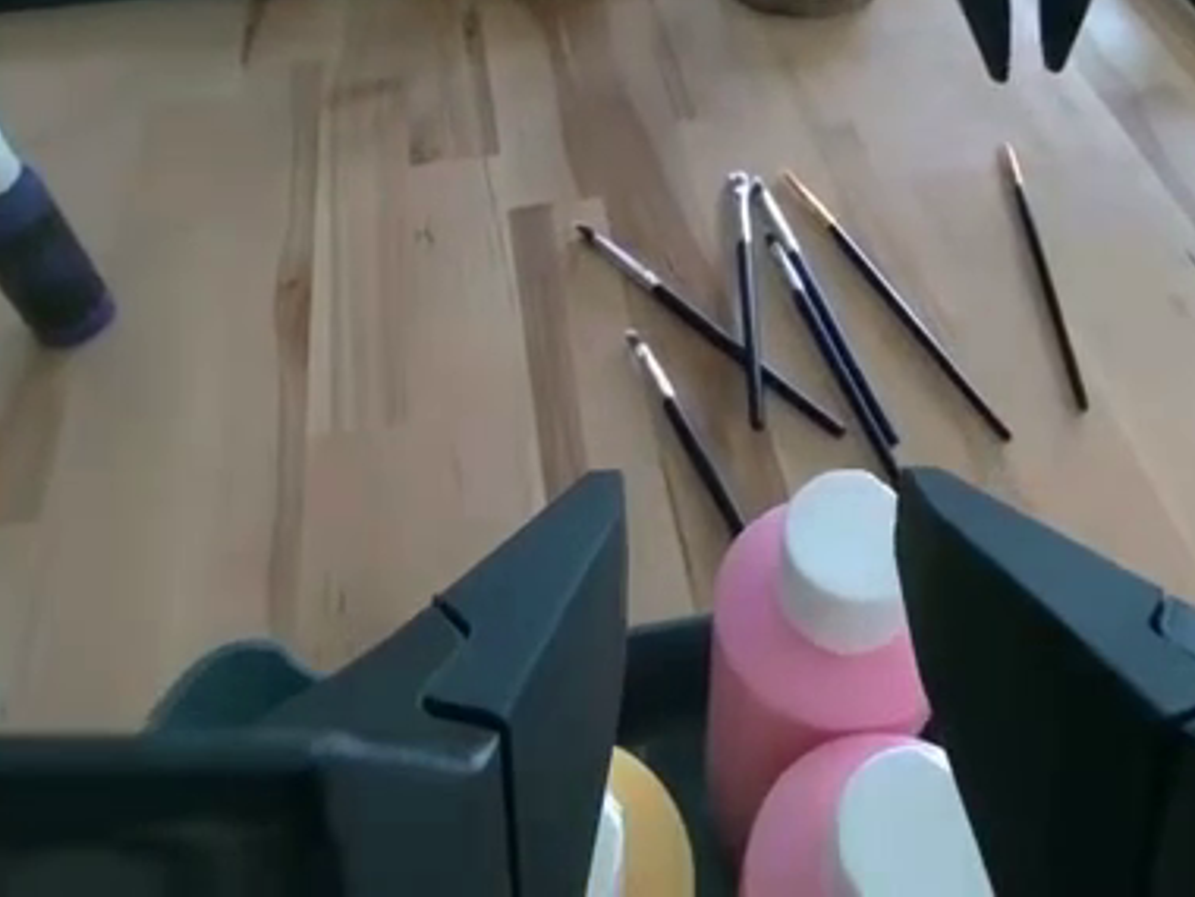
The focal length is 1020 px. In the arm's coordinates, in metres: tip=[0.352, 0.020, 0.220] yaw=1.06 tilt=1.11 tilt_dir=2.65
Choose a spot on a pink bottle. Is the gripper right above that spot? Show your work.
Pink bottle: pixel (819, 612)
Going straight down, the gripper lands at: (766, 798)
Error right in the image ≈ 0.010 m
Error up in the image ≈ 0.024 m
Image right, in the arm's axes = (cos(yaw), sin(yaw)) = (cos(1.06), sin(1.06)) = (0.489, 0.872)
Image up, in the arm's axes = (-sin(yaw), cos(yaw)) = (-0.872, 0.489)
Move = error right × image right + error up × image up = 0.010 × (0.489, 0.872) + 0.024 × (-0.872, 0.489) = (-0.016, 0.020) m
Goal = tip + move = (0.352, 0.020) + (-0.016, 0.020) = (0.336, 0.040) m
Distance to move = √((-0.016)² + 0.020²) = 0.026 m
Lined up (within 0.02 m)? 0.026 ≥ 0.02, so no
